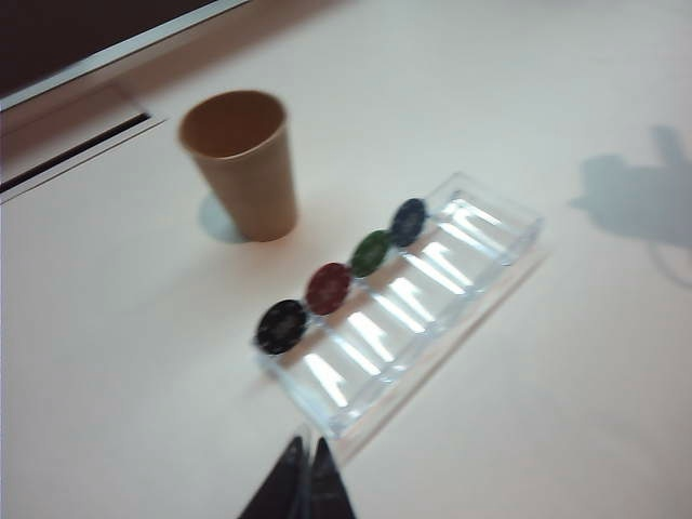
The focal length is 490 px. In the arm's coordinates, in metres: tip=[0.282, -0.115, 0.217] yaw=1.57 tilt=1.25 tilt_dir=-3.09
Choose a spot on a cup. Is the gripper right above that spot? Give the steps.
Cup: pixel (243, 162)
Where the gripper would land: below the picture
Offset right in the picture ≈ -0.077 m
Offset up in the picture ≈ 0.218 m
Picture right, in the arm's axes = (cos(yaw), sin(yaw)) = (cos(1.57), sin(1.57)) = (0.001, 1.000)
Picture up, in the arm's axes = (-sin(yaw), cos(yaw)) = (-1.000, 0.001)
Move = offset right × picture right + offset up × picture up = -0.077 × (0.001, 1.000) + 0.218 × (-1.000, 0.001) = (-0.218, -0.077) m
Target = tip + move = (0.282, -0.115) + (-0.218, -0.077) = (0.064, -0.192) m
Length of the move = √((-0.218)² + (-0.077)²) = 0.231 m
Lined up (within 0.02 m)? 0.231 ≥ 0.02, so no
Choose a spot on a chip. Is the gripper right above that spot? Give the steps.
Chip: pixel (282, 325)
Where the gripper would land: below the picture
Offset right in the picture ≈ -0.061 m
Offset up in the picture ≈ 0.139 m
Picture right, in the arm's axes = (cos(yaw), sin(yaw)) = (cos(1.57), sin(1.57)) = (0.001, 1.000)
Picture up, in the arm's axes = (-sin(yaw), cos(yaw)) = (-1.000, 0.001)
Move = offset right × picture right + offset up × picture up = -0.061 × (0.001, 1.000) + 0.139 × (-1.000, 0.001) = (-0.139, -0.061) m
Target = tip + move = (0.282, -0.115) + (-0.139, -0.061) = (0.143, -0.176) m
Length of the move = √((-0.139)² + (-0.061)²) = 0.152 m
Lined up (within 0.02 m)? 0.152 ≥ 0.02, so no
